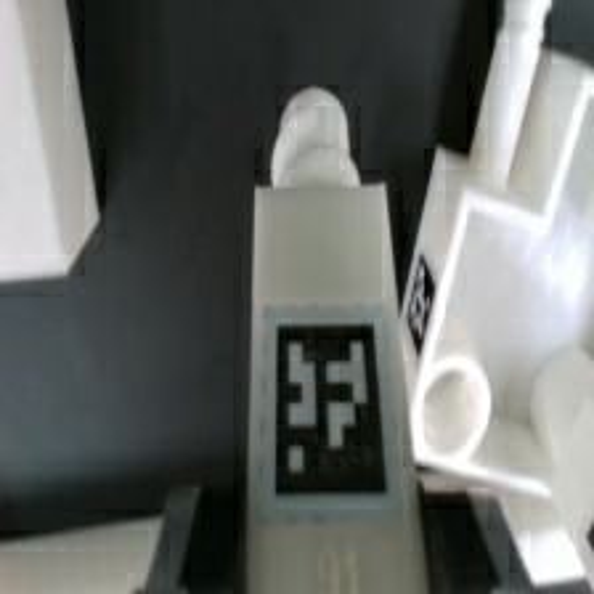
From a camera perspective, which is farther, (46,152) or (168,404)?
(168,404)

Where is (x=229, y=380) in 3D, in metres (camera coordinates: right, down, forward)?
(-0.034, 0.024, 0.200)

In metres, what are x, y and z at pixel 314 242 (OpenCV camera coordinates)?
(0.003, -0.006, 0.085)

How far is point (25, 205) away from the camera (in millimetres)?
143

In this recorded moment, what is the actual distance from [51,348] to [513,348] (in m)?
0.213

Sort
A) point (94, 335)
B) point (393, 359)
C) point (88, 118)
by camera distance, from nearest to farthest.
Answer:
point (393, 359), point (88, 118), point (94, 335)

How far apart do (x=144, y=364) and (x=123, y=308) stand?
1.8cm

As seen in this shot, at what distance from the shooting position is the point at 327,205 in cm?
8.8

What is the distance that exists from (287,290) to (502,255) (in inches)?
5.39

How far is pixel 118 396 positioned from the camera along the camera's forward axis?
7.88 inches

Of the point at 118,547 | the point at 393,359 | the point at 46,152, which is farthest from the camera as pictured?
the point at 118,547

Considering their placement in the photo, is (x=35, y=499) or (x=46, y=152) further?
(x=35, y=499)

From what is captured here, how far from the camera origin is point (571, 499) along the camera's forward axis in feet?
0.562

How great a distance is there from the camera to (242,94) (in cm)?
16.5

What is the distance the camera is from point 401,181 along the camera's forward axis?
0.176 meters

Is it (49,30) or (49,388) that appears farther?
(49,388)

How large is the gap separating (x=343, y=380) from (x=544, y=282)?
0.152m

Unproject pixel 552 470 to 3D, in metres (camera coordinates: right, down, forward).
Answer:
(0.110, 0.044, 0.184)

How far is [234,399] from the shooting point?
203mm

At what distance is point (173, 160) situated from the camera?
17.1 cm

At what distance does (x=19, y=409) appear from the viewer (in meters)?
0.201

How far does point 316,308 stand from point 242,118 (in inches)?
3.94

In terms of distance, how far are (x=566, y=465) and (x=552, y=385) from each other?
0.022 meters
